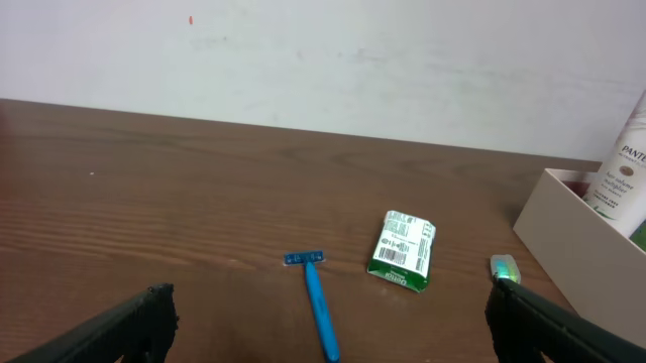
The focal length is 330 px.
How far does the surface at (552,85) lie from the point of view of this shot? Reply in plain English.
Roughly 58.0 cm.

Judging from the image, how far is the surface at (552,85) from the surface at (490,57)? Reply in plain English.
Around 13.3 cm, point to point.

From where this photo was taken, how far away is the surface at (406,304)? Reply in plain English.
That's 30.4 cm.

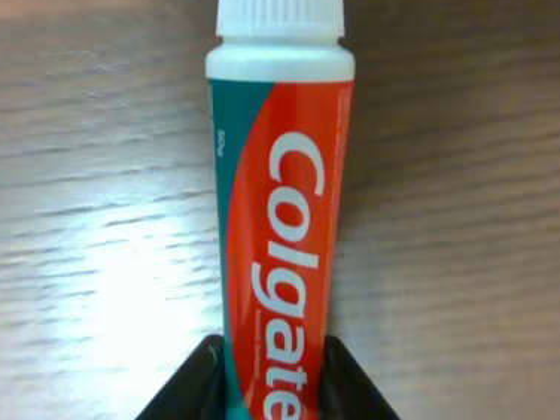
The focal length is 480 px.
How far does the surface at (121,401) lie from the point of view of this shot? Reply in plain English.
Roughly 13.2 cm.

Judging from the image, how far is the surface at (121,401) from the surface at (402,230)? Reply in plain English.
Around 8.9 cm, point to point.

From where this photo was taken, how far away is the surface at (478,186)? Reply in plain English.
That's 10.8 cm.

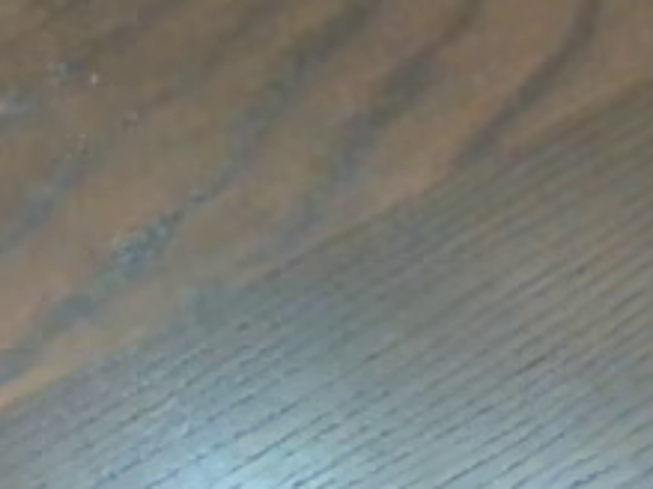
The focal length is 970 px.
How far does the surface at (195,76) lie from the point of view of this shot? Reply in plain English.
Roughly 23.6 cm.

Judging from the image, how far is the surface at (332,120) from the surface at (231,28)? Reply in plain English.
Around 3.3 cm, point to point.

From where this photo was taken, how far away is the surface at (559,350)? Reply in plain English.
That's 24.3 cm.

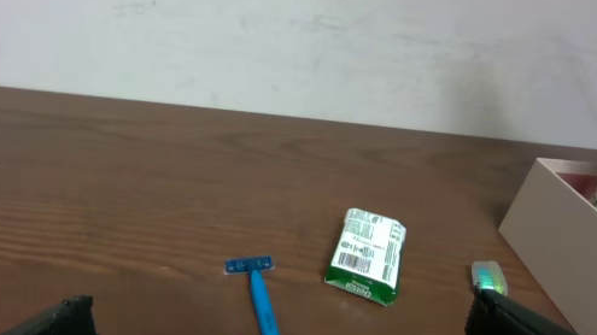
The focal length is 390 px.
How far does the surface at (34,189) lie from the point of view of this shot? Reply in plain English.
Roughly 37.9 cm.

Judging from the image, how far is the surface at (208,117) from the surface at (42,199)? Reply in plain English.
Around 26.3 cm, point to point.

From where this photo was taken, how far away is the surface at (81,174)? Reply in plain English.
That's 41.3 cm.

